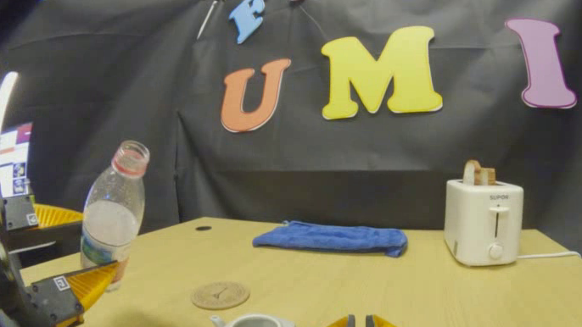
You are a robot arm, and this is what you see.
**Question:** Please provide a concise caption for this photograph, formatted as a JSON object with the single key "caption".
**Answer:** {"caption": "A wooden table with household items in front of a black backdrop decorated with colourful letters"}

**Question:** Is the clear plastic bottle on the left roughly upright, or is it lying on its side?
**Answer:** Roughly upright, slightly tilted

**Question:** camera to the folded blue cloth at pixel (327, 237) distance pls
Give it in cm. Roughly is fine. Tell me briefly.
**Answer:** About 57 cm from the camera.

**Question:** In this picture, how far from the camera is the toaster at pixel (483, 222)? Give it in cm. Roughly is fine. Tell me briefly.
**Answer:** Estimated at 35 cm.

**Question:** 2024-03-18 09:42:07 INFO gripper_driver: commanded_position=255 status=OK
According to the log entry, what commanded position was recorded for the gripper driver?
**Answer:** The recorded commanded position was 255.

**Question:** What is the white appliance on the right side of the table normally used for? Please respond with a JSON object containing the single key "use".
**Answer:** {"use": "toasting slices of bread"}

